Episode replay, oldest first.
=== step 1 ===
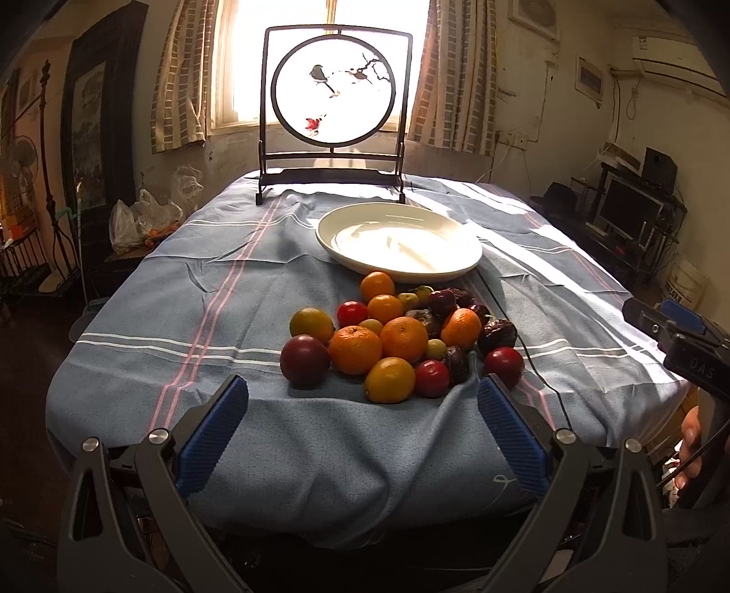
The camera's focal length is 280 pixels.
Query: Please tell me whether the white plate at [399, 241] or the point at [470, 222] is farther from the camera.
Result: point at [470, 222]
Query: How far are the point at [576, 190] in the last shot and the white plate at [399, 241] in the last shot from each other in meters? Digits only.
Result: 1.542
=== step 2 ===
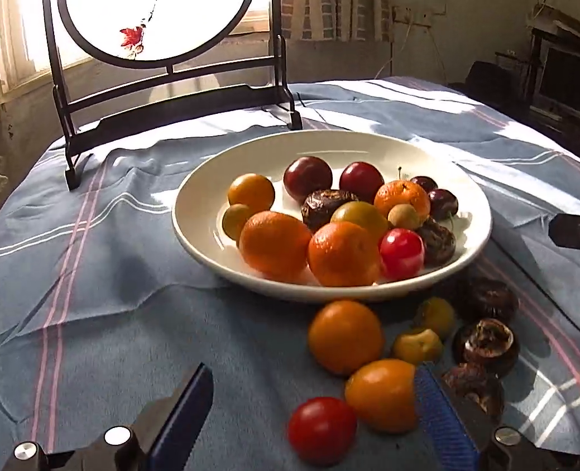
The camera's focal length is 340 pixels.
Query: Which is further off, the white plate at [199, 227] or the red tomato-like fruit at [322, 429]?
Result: white plate
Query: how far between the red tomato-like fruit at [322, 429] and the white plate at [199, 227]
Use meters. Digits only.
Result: 0.180
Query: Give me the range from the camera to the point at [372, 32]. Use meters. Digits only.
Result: 1.023
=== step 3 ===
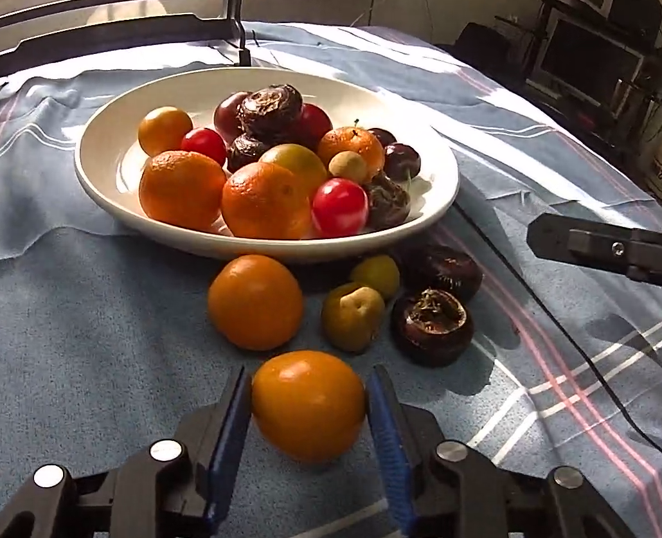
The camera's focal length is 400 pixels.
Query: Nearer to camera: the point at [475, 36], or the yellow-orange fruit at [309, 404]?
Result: yellow-orange fruit at [309, 404]
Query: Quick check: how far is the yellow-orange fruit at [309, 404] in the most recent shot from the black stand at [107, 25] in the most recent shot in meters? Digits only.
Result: 0.517
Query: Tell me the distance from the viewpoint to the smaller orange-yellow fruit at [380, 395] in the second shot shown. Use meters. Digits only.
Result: 0.130
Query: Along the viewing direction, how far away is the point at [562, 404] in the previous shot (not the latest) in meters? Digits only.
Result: 0.120
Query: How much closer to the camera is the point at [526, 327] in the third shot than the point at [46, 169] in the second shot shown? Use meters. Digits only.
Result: 0.258
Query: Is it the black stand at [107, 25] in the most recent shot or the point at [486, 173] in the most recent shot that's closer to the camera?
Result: point at [486, 173] in the most recent shot
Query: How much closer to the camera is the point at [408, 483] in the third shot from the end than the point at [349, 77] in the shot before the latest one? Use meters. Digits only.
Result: 1.048
